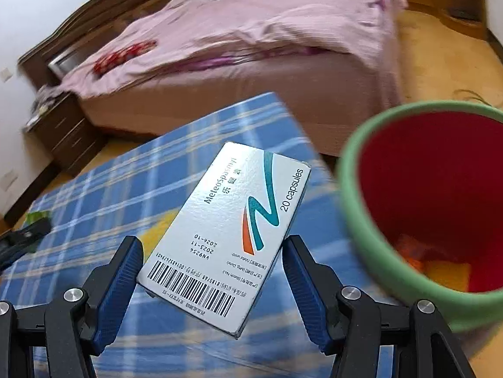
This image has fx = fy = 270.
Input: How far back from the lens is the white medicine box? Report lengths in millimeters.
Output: 107 mm.
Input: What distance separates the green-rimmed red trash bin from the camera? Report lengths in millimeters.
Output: 175 mm.
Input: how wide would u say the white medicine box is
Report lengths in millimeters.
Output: 45 mm.
